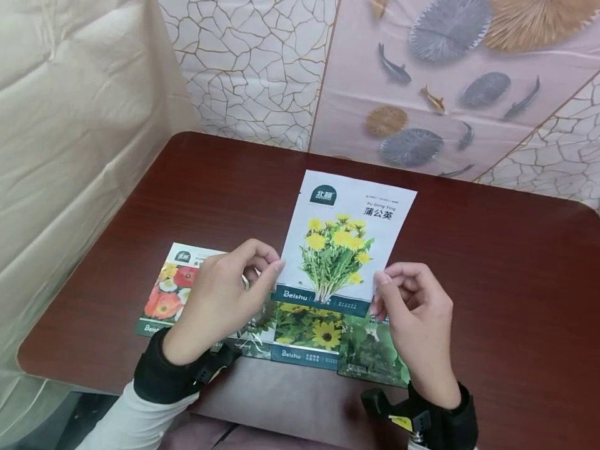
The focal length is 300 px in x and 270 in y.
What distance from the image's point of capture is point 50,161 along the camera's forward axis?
369mm

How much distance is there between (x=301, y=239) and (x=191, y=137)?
54.3 centimetres

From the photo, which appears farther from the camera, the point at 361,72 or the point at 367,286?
the point at 361,72

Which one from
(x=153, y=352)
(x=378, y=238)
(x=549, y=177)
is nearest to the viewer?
(x=153, y=352)

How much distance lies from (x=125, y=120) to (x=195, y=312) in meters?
0.406

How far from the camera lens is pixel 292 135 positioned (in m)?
0.691

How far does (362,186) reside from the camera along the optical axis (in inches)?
12.15

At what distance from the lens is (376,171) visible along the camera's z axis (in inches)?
29.39

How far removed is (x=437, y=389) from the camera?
0.968 ft

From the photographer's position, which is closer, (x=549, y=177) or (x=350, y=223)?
(x=350, y=223)

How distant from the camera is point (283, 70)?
0.547 metres

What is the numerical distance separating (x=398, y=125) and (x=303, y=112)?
0.193m

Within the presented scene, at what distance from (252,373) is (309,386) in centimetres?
8.3

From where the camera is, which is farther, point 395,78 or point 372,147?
point 372,147

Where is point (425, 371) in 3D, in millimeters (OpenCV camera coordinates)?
(119, 155, 295)

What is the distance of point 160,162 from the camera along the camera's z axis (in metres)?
0.652

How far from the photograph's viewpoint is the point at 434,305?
30.3cm

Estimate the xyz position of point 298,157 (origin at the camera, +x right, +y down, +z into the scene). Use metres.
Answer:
(-0.003, -0.181, 0.726)

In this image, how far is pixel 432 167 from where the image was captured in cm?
70.6

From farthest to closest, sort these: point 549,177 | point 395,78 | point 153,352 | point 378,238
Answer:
point 549,177, point 395,78, point 378,238, point 153,352

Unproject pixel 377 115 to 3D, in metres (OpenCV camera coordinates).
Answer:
(0.149, -0.233, 0.591)

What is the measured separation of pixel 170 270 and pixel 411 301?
37.6 cm

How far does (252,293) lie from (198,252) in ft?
0.883
